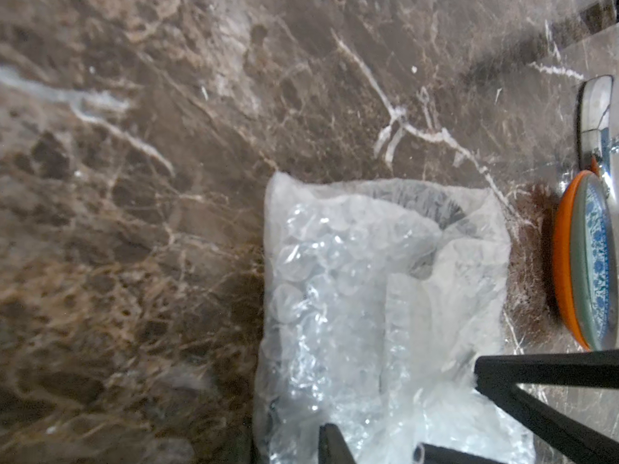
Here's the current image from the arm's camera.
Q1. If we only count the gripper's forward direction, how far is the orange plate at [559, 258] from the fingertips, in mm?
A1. 158

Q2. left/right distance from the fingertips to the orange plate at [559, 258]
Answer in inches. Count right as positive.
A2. 8.6

